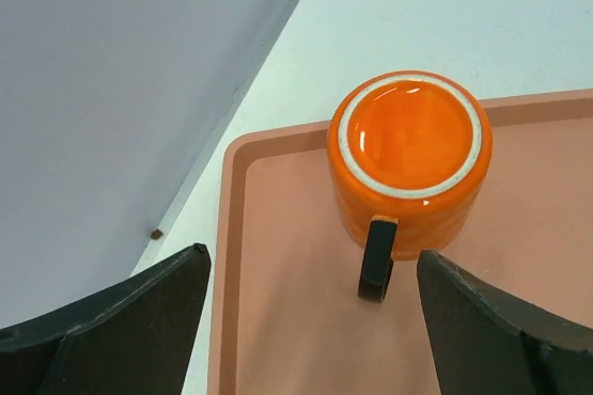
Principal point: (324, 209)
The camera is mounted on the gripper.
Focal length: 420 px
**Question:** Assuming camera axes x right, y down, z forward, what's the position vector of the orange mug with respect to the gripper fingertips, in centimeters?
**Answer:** (4.8, -5.2, 5.9)

